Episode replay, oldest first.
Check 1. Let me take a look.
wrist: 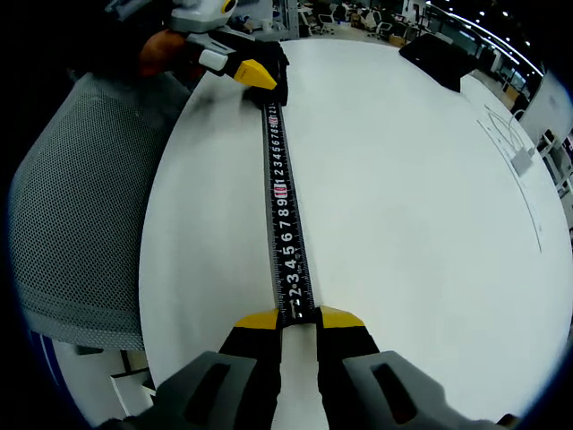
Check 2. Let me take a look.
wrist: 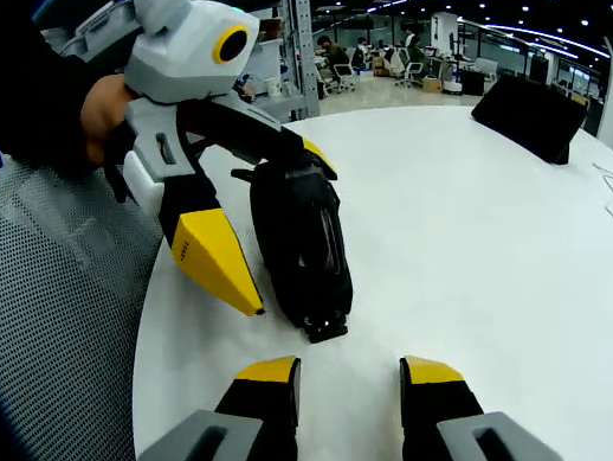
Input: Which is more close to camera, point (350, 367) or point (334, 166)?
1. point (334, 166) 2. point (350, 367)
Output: 2
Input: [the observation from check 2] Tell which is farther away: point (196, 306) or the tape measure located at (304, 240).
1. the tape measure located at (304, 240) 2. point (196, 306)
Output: 2
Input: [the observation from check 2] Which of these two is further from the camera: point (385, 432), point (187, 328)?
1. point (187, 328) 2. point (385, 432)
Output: 1
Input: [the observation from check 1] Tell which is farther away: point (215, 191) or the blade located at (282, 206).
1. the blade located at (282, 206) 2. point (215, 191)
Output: 2
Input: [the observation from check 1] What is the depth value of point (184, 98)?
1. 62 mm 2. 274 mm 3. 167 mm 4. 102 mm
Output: 2
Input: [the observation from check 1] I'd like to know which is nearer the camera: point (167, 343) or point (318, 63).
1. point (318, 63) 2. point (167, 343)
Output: 2
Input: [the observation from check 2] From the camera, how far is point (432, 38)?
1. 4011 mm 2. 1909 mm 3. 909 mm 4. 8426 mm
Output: 1
